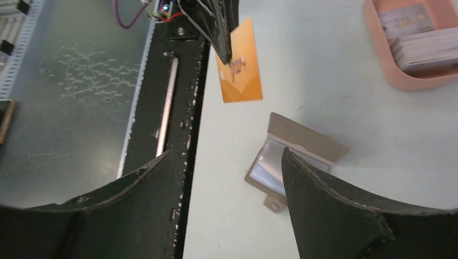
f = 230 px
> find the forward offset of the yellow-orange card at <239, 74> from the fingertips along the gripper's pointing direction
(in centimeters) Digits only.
6.6
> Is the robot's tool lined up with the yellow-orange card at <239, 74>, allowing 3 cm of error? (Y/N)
Y.
